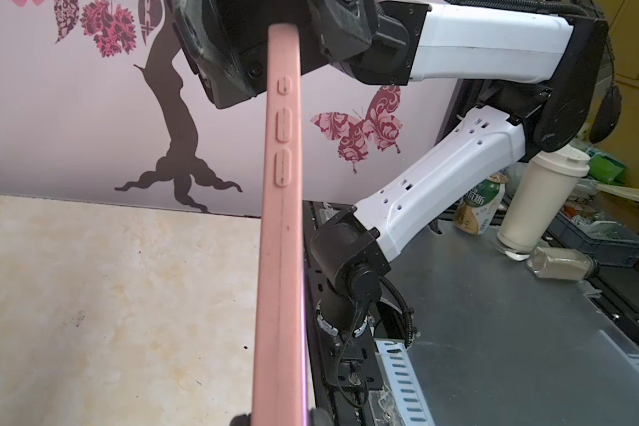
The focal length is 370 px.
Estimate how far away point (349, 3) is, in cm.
16.8
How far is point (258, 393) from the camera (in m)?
0.074
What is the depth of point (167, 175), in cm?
73.1
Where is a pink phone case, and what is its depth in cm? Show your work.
Location: (277, 414)
Edges: (257, 297), (304, 298)
Apparent size = √((304 - 257)² + (298 - 297)²) = 47 px
Real size ≈ 1.0 cm
Distance from the camera = focal length · real size / apparent size = 370 · 1.0 / 47 = 7.9 cm
